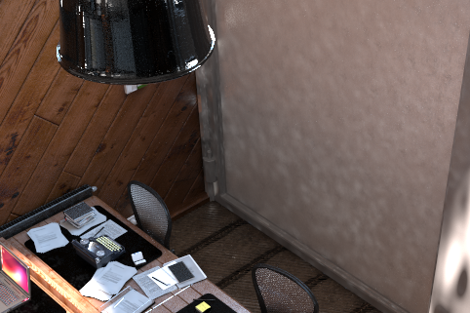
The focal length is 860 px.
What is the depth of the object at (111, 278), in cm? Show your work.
Opposite edges: (123, 264), (100, 289)
Physical size ≈ 24.7 cm
Size in pixels = sqrt((123 - 100)^2 + (289 - 264)^2) = 34 px
Depth = focal length * physical size / size in pixels = 860 * 24.7 / 34 = 624.8 cm
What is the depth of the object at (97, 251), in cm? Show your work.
Opposite edges: (77, 254), (123, 248)
Physical size ≈ 34.3 cm
Size in pixels = sqrt((123 - 77)^2 + (254 - 248)^2) = 46 px
Depth = focal length * physical size / size in pixels = 860 * 34.3 / 46 = 641.3 cm
